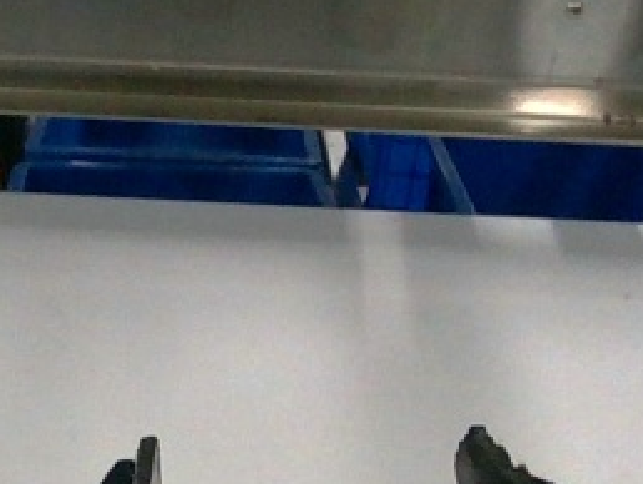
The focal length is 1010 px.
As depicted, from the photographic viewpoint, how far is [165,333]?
517 mm

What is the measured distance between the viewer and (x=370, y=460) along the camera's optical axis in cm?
46.9

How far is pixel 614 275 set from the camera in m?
0.600

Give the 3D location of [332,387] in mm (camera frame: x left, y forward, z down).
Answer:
(-5, 501, 72)

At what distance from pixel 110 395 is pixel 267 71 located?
0.594ft

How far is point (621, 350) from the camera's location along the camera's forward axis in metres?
0.549

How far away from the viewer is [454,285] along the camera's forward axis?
0.575 meters

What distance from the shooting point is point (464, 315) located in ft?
1.818

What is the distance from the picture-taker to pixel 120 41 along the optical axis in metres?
0.498

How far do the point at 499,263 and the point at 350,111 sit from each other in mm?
131

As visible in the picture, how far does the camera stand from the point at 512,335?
1.798 ft

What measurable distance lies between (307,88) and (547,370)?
0.628 feet

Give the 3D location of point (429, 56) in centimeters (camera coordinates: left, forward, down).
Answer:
(-5.3, 51.8, -9.3)

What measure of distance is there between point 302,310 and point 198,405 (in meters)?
0.088

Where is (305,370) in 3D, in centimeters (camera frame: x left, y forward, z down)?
(0.9, 50.8, 6.5)

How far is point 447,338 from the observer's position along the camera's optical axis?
0.540 metres
